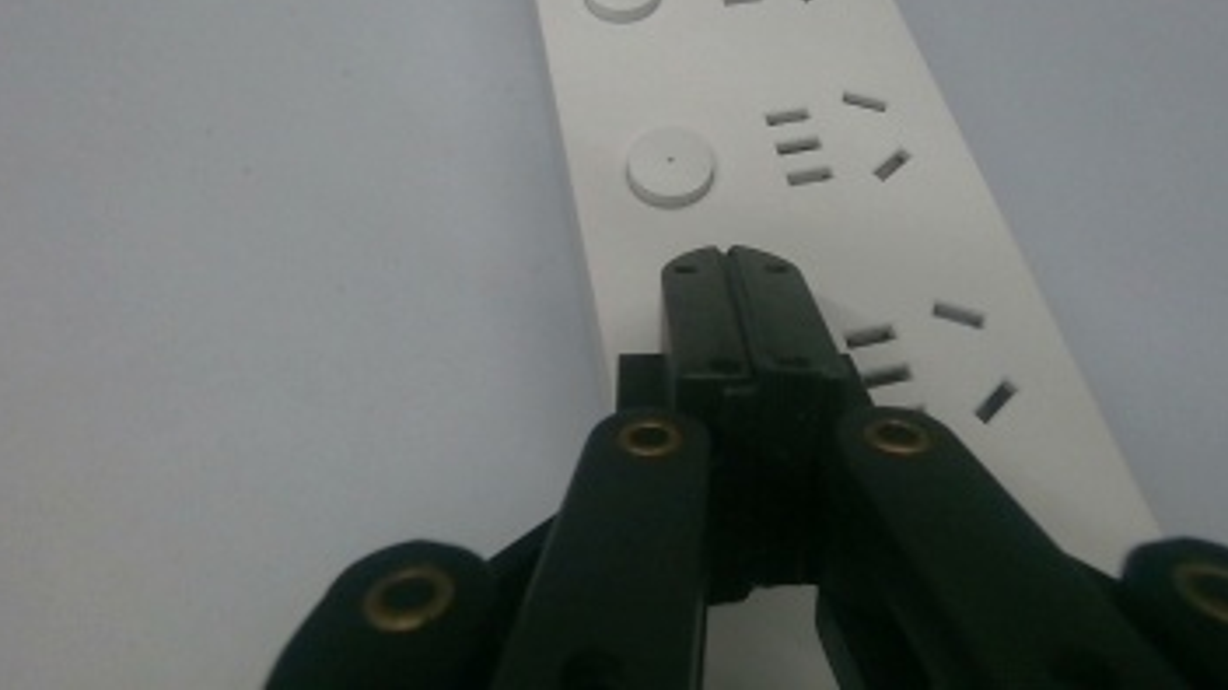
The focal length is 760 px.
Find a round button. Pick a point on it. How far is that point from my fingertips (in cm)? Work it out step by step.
Where the fingertips would meet: pixel (699, 313), depth ~ 11.2 cm
Round button: pixel (669, 169), depth ~ 12.2 cm
Forward = object depth - fingertip depth = 12.2 - 11.2 = 1.0 cm
Right of the fingertips ~ -0.4 cm
Down from the fingertips ~ -2.2 cm
Distance = sqrt(forward**2 + right**2 + down**2) = sqrt(1.0**2 + (-0.4)**2 + (-2.2)**2) = 2.4 cm
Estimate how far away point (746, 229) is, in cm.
11.3
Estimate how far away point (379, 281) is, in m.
0.150
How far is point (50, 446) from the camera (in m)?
0.134
